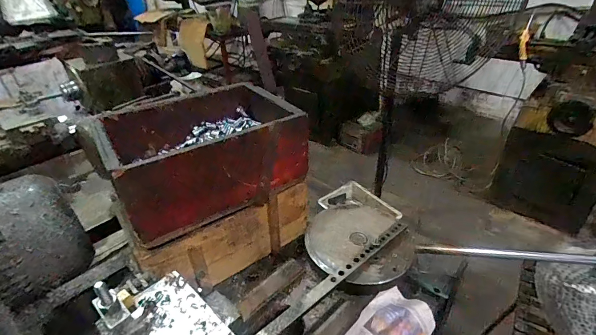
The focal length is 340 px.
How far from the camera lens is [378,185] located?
81.91 inches

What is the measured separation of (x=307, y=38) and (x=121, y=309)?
2.30m

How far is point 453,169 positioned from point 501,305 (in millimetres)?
1142

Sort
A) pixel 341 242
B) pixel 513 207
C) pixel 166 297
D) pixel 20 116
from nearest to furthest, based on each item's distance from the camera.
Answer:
pixel 166 297, pixel 341 242, pixel 20 116, pixel 513 207

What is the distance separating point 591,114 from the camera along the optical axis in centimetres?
149.8

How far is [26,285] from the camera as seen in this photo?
19.67 inches

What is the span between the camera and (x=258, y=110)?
803 millimetres

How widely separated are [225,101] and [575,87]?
1.68m

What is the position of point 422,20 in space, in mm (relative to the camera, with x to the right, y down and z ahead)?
(484, -570, 1301)

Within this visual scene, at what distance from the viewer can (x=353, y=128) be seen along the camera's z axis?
269.9 cm

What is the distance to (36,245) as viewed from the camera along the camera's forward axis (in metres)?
0.50

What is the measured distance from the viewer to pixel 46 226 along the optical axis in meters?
0.51

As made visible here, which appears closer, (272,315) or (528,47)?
(272,315)

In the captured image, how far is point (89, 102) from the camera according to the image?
1110mm

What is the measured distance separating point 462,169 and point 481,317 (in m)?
1.18

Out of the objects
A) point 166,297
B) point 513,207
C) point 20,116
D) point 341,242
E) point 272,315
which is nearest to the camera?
point 166,297

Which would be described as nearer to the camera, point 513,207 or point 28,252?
point 28,252

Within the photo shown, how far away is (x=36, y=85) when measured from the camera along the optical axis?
2265 mm

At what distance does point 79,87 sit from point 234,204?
81.4 cm

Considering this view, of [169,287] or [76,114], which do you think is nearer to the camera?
[169,287]

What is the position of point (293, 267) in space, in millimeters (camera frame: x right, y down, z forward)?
(-7, 174, 585)

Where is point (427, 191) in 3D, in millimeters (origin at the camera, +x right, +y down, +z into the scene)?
(831, 156, 2160)

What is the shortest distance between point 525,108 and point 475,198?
62.1 cm
